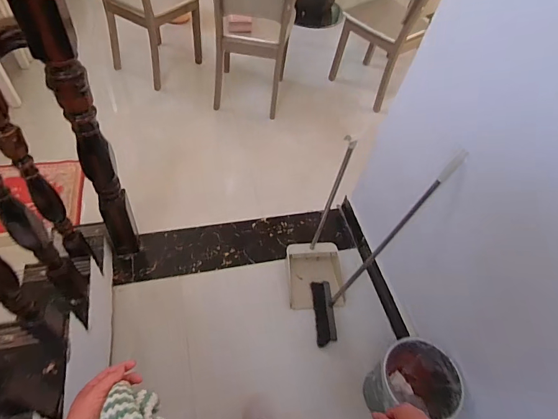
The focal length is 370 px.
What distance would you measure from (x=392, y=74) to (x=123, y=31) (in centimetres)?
148.4

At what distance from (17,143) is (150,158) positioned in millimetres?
1340

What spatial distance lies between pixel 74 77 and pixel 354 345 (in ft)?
3.892

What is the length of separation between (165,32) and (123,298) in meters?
1.578

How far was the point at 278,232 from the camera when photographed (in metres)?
1.607

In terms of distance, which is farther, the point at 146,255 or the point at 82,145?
the point at 146,255

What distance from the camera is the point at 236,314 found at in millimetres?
1363

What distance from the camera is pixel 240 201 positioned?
1.729 m

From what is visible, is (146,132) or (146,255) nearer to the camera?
(146,255)

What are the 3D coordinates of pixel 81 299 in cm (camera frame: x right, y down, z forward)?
(-57.7, 26.5, 103.3)

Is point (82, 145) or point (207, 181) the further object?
point (207, 181)

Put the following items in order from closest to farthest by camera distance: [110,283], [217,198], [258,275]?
[110,283]
[258,275]
[217,198]

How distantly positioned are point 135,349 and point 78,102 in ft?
2.685

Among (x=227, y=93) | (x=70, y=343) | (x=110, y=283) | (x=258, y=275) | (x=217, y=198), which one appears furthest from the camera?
(x=227, y=93)

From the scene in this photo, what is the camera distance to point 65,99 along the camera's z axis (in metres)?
0.888

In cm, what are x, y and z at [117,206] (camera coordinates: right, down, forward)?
(-55.5, -1.0, 122.4)

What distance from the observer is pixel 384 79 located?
207.5 centimetres

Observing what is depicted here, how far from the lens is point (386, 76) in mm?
2064

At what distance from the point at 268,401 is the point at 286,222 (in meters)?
0.745

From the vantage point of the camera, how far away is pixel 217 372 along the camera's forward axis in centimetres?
123.1

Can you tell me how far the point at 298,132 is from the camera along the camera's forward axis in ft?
6.769

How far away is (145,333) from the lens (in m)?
1.254

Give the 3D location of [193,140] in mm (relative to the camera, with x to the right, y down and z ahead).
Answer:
(-486, -389, 2059)
